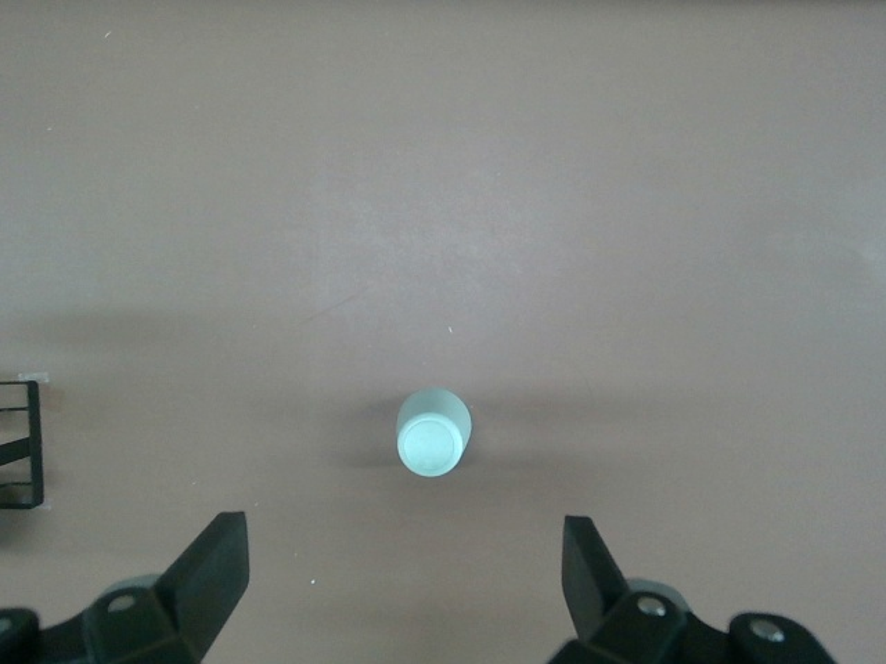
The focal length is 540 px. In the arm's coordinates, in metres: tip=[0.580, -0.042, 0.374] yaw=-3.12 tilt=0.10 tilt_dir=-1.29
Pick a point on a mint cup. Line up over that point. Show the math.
Mint cup: pixel (435, 418)
Where the gripper would land: (442, 386)
Gap right in the picture ~ -0.004 m
Gap up in the picture ~ -0.017 m
Picture right, in the arm's axes = (cos(yaw), sin(yaw)) = (cos(-3.12), sin(-3.12)) = (-1.000, -0.022)
Picture up, in the arm's axes = (-sin(yaw), cos(yaw)) = (0.022, -1.000)
Move = gap right * picture right + gap up * picture up = -0.004 * (-1.000, -0.022) + (-0.017) * (0.022, -1.000) = (0.004, 0.017) m
New position = tip + move = (0.580, -0.042) + (0.004, 0.017) = (0.584, -0.025) m
Length of the move = sqrt(0.004**2 + 0.017**2) = 0.017 m
Lined up to begin with (within 0.02 m)? 0.017 < 0.02, so yes
